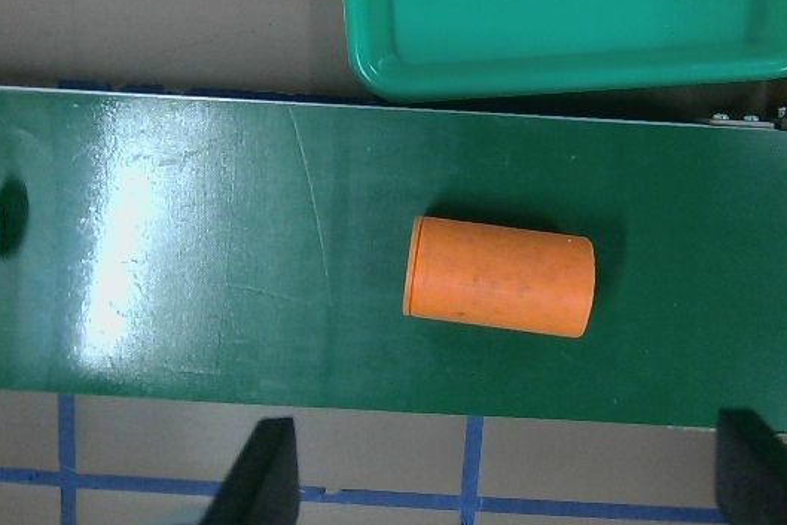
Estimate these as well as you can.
[request] What's the distance between the gripper's fingertips and the orange cylinder located at 485,275? I need it in inches. Just the number.
[reply] 5.8
